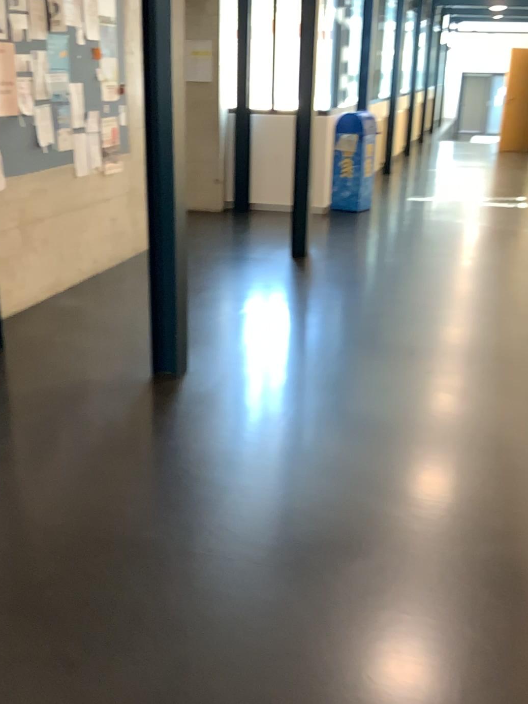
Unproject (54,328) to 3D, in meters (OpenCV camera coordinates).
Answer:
(-1.27, -0.14, 4.95)

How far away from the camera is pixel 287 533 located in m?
2.87

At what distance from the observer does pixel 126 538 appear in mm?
2806

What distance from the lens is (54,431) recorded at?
11.9 ft

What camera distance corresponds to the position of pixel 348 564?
2.69m

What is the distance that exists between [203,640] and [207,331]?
9.34ft

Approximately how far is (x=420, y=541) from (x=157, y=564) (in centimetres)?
91

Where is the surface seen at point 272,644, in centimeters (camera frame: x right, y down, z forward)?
(2, 83, 229)

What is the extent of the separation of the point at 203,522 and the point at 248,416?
98cm

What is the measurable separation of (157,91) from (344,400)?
68.8 inches

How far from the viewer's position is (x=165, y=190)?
13.4 feet

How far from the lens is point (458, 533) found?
114 inches

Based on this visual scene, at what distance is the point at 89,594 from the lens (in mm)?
2479

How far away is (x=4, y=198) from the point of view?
4.85 meters

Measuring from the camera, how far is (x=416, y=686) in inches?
84.4

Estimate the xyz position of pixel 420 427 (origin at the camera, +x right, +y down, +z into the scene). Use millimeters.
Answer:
(722, 348, 3768)
